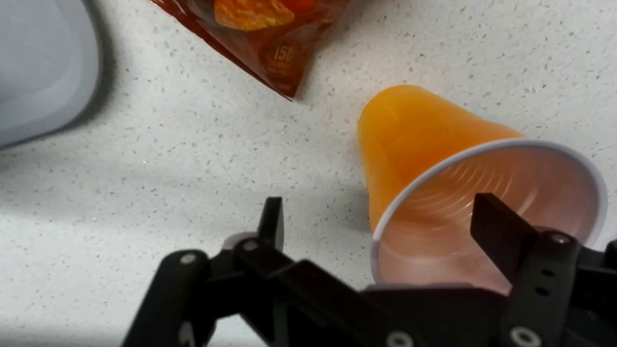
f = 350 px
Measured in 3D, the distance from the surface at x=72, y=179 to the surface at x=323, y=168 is 0.17 m.
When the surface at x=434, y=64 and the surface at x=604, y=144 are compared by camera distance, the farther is the surface at x=604, y=144.
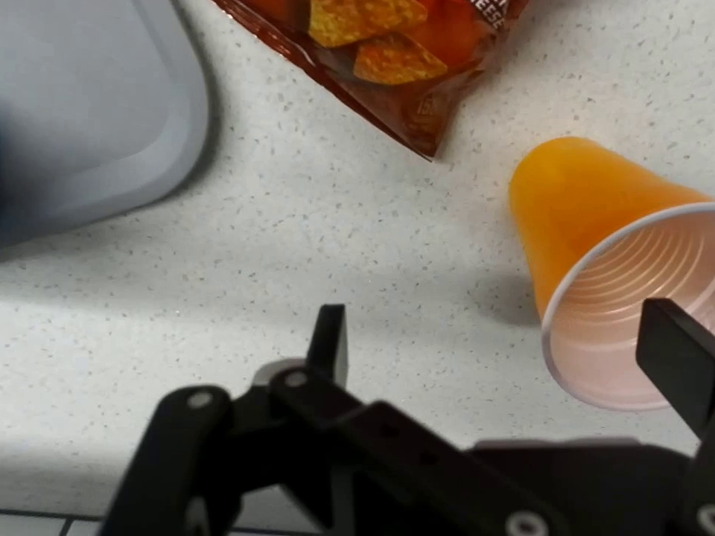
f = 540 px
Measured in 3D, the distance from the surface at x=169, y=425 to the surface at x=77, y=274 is 0.25 m.
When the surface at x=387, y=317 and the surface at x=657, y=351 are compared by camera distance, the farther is the surface at x=387, y=317.
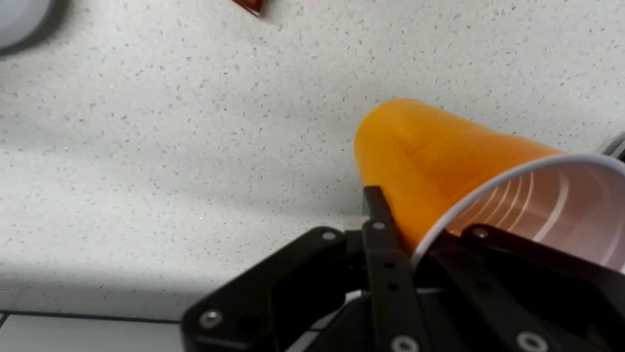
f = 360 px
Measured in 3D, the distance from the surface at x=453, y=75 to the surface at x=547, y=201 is 0.13 m.
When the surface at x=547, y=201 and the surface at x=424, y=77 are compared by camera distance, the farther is the surface at x=424, y=77.
